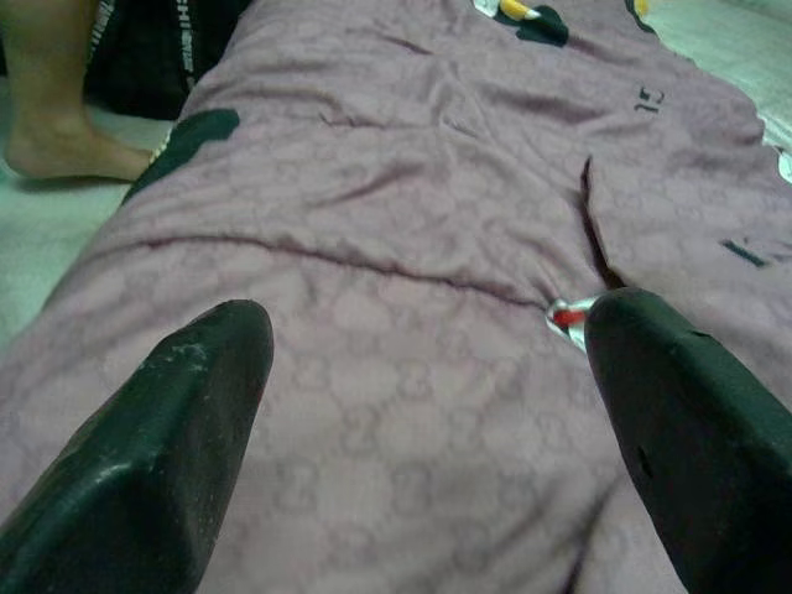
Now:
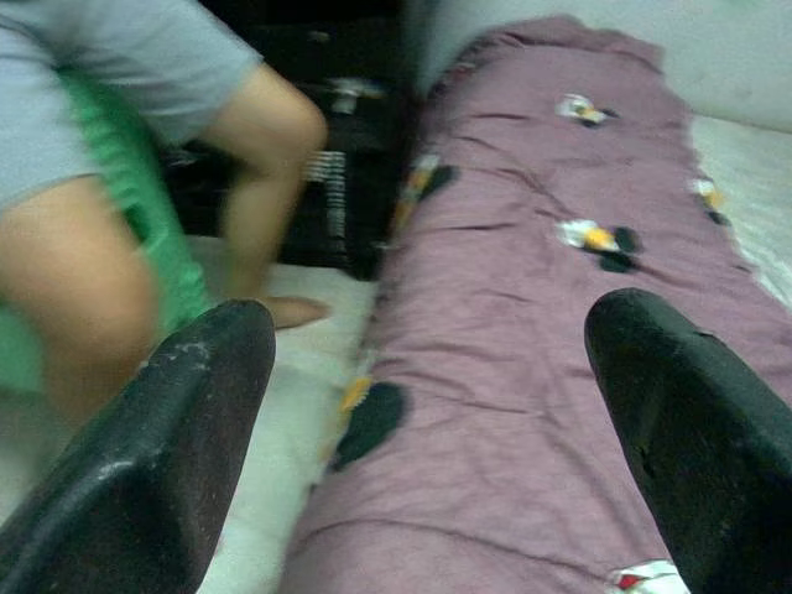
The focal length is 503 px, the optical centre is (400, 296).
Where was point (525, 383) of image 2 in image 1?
[422, 105]
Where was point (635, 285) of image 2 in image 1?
[563, 51]
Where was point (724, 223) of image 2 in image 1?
[651, 29]
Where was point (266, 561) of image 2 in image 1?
hidden
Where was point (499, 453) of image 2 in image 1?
[381, 174]
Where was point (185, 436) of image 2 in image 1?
on the gripper
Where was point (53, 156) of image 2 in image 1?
out of view
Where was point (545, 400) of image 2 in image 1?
[453, 125]
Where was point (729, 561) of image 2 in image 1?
on the gripper
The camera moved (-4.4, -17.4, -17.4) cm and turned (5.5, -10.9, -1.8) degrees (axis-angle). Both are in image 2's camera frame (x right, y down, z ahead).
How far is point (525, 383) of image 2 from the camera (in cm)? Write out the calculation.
Same point in image 1: (422, 105)
Lens distortion: small
Corrected for the turn = (422, 105) rotated by (-5.5, 10.9, 1.8) degrees = (523, 156)
Parallax in y = 156 - 383 = -227 px
Pixels from centre = 156 - 296 = -140 px
Depth = (focal length × move down - pixels from centre × move ahead) / parallax = (503 × (-17.4) - (-140) × (-17.4)) / (-227) = (-8752.2 - 2436) / (-227) = -11188.2 / (-227) = 49.3 cm
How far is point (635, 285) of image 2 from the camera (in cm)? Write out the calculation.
Same point in image 1: (563, 51)
Lens distortion: small
Corrected for the turn = (563, 51) rotated by (-5.5, 10.9, 1.8) degrees = (675, 97)
Parallax in y = 97 - 285 = -188 px
Pixels from centre = 97 - 296 = -199 px
Depth = (focal length × move down - pixels from centre × move ahead) / parallax = (503 × (-17.4) - (-199) × (-17.4)) / (-188) = (-8752.2 - 3462.6) / (-188) = -12214.8 / (-188) = 65.0 cm
